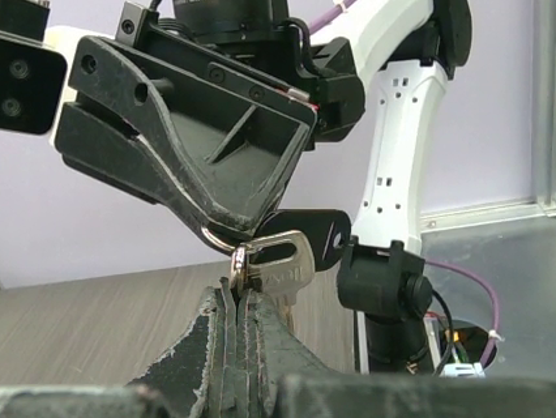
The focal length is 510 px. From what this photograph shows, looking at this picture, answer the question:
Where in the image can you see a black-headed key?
(316, 238)

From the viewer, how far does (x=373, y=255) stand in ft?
1.663

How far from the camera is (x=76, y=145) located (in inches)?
8.24

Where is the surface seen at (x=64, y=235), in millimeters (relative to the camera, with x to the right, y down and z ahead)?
(-389, 49, 912)

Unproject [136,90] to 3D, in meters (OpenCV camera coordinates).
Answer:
(-0.053, -0.044, 0.191)

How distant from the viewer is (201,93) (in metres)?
0.206

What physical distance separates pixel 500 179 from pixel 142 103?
72.5cm

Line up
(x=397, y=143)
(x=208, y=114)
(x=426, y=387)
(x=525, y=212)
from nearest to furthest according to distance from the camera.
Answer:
1. (x=426, y=387)
2. (x=208, y=114)
3. (x=397, y=143)
4. (x=525, y=212)

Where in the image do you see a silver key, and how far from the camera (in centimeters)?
(277, 265), 14.3 centimeters

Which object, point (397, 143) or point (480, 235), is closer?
point (397, 143)

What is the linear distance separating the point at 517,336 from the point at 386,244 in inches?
8.11

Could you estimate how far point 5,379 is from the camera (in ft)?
2.333

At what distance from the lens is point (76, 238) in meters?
0.912

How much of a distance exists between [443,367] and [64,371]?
50.8 cm

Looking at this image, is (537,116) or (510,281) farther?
(537,116)

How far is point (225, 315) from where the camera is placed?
119 mm

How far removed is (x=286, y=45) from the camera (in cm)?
30.7

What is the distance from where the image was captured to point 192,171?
15.6cm

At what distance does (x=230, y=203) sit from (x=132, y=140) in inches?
2.72

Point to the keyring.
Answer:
(216, 241)
